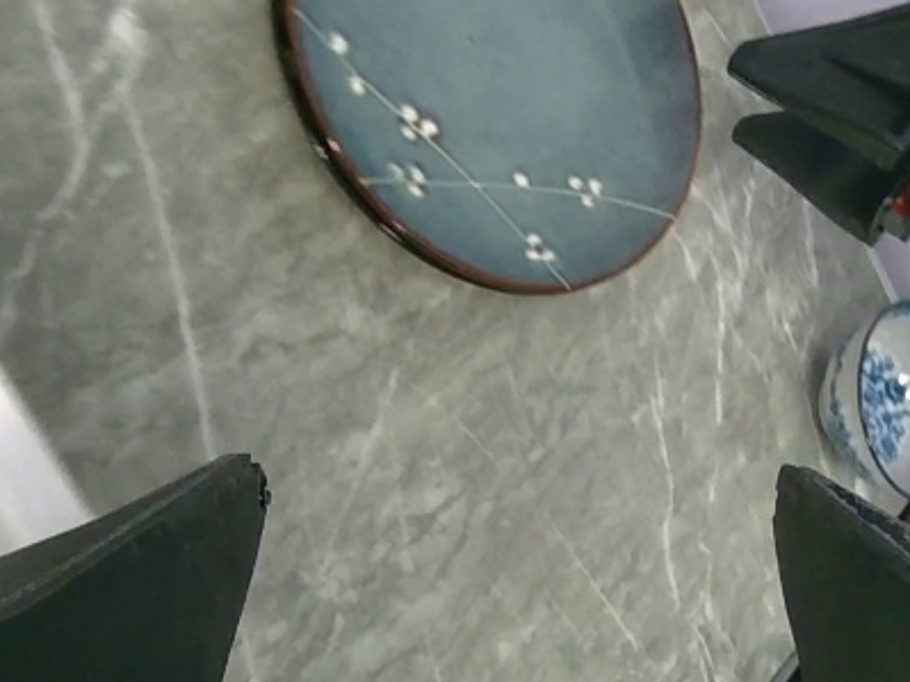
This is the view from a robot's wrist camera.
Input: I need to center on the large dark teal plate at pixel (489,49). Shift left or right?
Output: For the large dark teal plate at pixel (489,49), it's left.
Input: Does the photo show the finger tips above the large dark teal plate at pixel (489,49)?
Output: No.
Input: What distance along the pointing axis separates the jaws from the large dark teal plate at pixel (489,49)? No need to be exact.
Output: About 11 inches along the axis.
